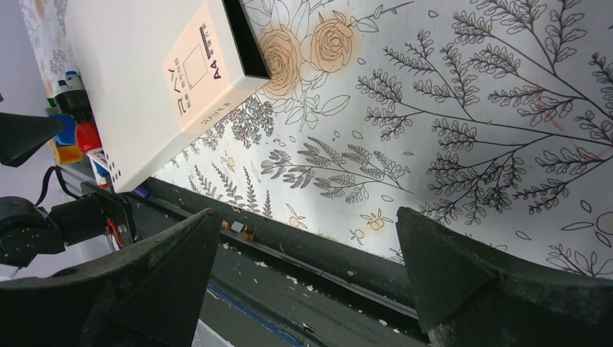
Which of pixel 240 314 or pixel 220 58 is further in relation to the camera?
pixel 240 314

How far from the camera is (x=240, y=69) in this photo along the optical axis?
0.18 metres

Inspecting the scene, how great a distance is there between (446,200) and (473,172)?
0.02m

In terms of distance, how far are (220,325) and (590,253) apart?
32.0 cm

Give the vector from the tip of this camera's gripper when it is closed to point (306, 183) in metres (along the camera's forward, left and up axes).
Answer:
(0.050, 0.001, 0.014)

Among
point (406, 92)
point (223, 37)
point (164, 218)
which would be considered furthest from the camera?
point (164, 218)

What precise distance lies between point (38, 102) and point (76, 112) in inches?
13.89

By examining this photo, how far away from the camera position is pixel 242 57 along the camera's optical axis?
0.18 metres

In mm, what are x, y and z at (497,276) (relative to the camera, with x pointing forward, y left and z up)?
(71, -43, -23)

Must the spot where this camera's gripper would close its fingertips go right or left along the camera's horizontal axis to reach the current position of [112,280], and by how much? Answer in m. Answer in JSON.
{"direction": "left", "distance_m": 0.044}

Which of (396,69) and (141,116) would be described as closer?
(396,69)

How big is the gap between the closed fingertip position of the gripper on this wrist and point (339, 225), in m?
0.05

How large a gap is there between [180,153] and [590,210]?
11.53 inches

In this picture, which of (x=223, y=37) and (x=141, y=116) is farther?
(x=141, y=116)

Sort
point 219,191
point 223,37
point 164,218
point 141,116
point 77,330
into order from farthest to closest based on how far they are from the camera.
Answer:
1. point 164,218
2. point 141,116
3. point 219,191
4. point 223,37
5. point 77,330

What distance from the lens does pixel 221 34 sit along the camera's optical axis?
0.615 feet

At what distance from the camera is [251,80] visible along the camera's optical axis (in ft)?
0.62

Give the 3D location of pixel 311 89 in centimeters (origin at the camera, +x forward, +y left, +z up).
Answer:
(17.7, -0.1, 5.0)

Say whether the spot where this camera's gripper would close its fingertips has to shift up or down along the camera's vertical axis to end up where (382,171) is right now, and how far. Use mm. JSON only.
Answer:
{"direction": "up", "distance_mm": 21}

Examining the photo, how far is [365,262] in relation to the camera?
204 mm

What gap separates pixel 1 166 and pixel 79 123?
376mm

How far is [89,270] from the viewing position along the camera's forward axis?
0.08 metres

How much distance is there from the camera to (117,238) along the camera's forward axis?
18.55 inches

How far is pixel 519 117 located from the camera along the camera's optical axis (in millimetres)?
118

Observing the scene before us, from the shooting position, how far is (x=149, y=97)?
0.889 ft

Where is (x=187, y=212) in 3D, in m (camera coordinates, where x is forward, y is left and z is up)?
(0.359, 0.140, -0.040)

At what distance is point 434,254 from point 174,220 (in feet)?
1.00
